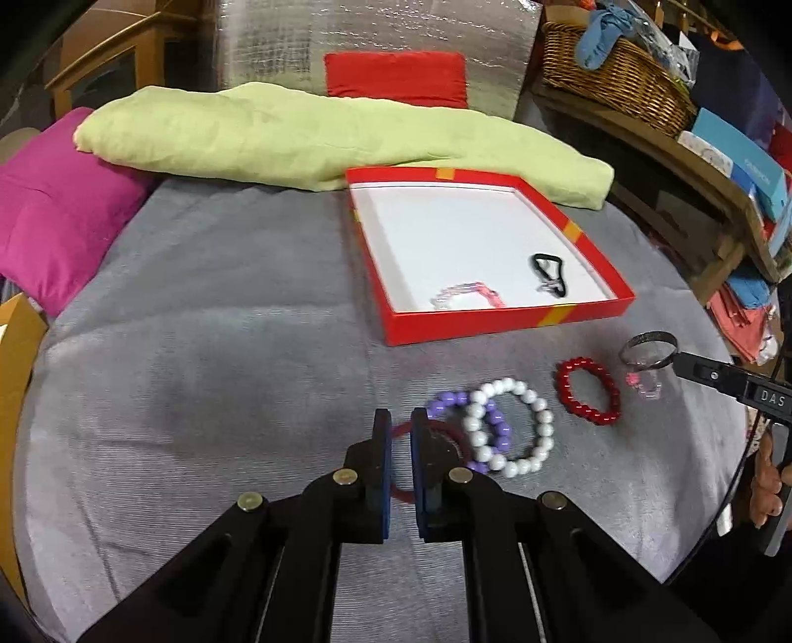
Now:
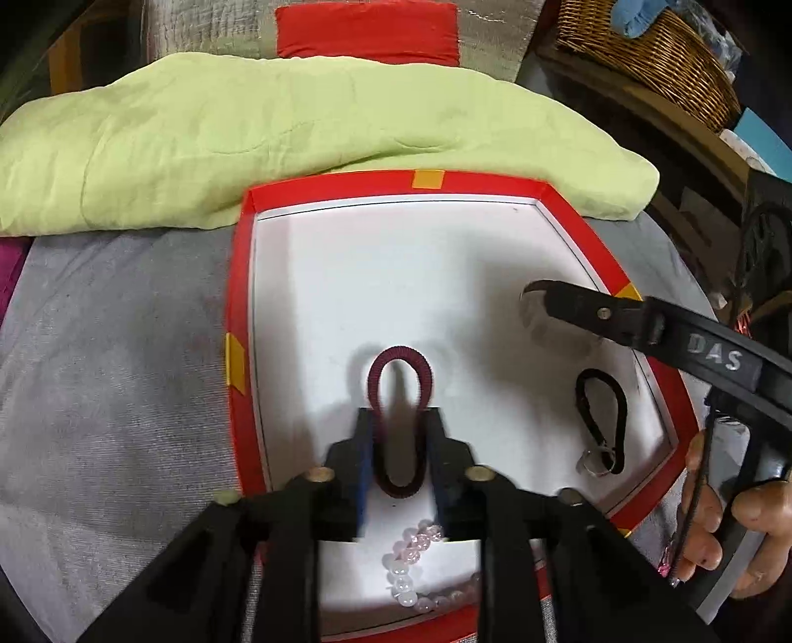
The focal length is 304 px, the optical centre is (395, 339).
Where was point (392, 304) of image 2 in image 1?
[429, 222]
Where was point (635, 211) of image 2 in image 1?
[597, 199]
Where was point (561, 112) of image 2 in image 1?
[532, 133]
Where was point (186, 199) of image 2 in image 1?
[312, 168]
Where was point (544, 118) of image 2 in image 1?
[521, 139]
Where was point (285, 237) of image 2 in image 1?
[370, 201]
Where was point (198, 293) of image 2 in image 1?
[318, 215]
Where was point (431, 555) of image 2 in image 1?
[457, 305]
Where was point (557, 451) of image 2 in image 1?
[524, 283]
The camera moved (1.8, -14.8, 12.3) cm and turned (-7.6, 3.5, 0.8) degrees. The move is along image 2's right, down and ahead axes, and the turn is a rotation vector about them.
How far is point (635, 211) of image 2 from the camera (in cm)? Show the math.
Same point in image 1: (597, 199)
Lens distortion: too large to triangulate
Estimated depth ≈ 29.9 cm
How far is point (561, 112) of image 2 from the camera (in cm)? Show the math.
Same point in image 1: (532, 133)
Lens distortion: too large to triangulate
Estimated depth ≈ 25.4 cm
